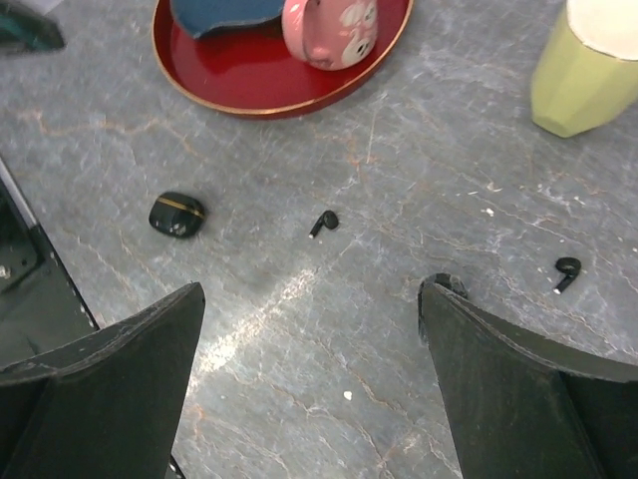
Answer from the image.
the red plate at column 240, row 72 distance along gripper axis: 350 millimetres
side shift to align with the pink mug: 16 millimetres to the right
gripper lateral delta to the blue dish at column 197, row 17: 130 millimetres to the left
sideways alignment to the red plate: 82 millimetres to the left
forward gap from the jaw tips along the gripper's pointing direction to the blue dish: 393 millimetres
the pink mug distance along gripper axis: 301 millimetres
